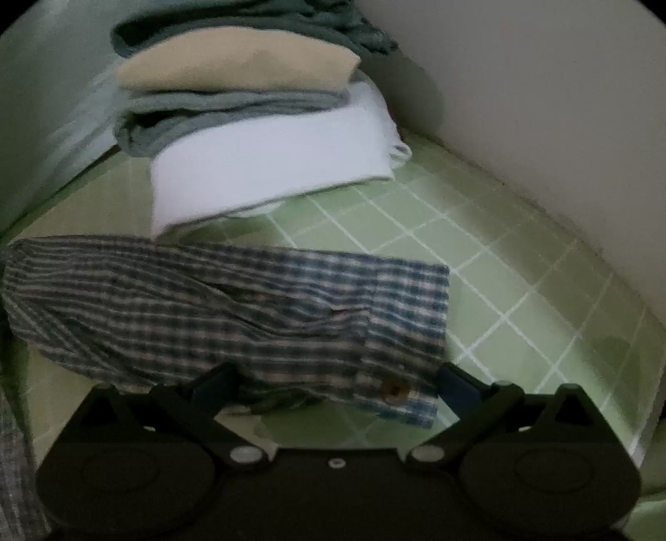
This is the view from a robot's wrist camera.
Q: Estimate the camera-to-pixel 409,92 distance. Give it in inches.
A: 11.6 inches
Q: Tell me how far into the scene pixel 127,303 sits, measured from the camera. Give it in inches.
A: 6.4 inches
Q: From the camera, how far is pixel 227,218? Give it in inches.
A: 8.9 inches
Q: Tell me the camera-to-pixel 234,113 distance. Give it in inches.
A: 7.9 inches
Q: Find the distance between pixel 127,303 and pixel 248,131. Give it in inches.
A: 5.9 inches
